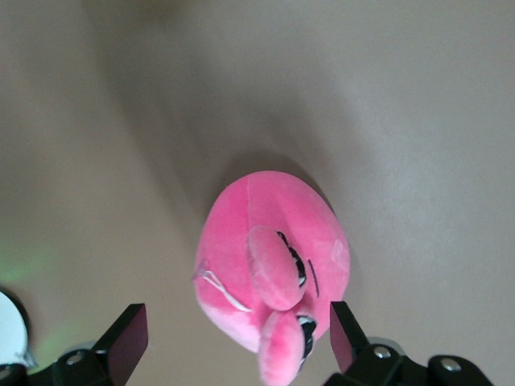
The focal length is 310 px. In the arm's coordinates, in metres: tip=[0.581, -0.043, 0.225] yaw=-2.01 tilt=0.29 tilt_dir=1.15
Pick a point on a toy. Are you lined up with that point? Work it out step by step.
Toy: at (273, 240)
Spot straight below the gripper: (259, 279)
Error right in the image ≈ 0.005 m
Error up in the image ≈ 0.020 m
Image right, in the arm's axes = (cos(yaw), sin(yaw)) = (cos(-2.01), sin(-2.01)) = (-0.425, -0.905)
Image up, in the arm's axes = (-sin(yaw), cos(yaw)) = (0.905, -0.425)
Move = error right × image right + error up × image up = 0.005 × (-0.425, -0.905) + 0.020 × (0.905, -0.425) = (0.016, -0.013) m
Target = tip + move = (0.581, -0.043) + (0.016, -0.013) = (0.597, -0.056) m
Distance to move = √(0.016² + (-0.013)²) = 0.021 m
Lined up (within 0.02 m)? 0.021 ≥ 0.02, so no
